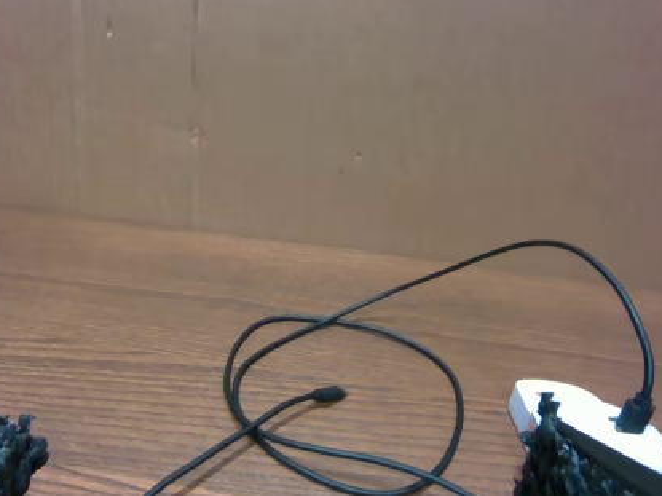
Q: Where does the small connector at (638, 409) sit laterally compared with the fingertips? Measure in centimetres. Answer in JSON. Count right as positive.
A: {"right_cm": 19.7}
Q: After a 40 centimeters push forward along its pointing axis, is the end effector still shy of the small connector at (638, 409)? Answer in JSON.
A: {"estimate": false}
